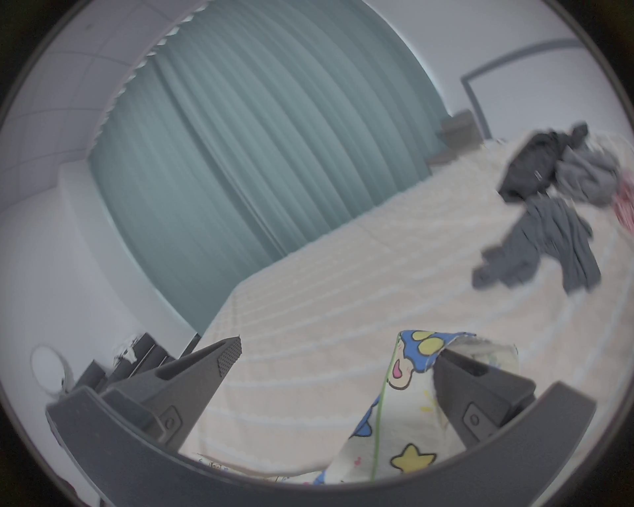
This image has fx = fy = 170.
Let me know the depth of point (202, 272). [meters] 1.47 meters
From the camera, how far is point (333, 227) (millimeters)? 1252 millimeters
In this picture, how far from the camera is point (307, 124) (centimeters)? 99 centimeters
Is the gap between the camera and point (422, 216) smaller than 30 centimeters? no
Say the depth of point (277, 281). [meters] 0.78 meters
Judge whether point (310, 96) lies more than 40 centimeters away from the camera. yes
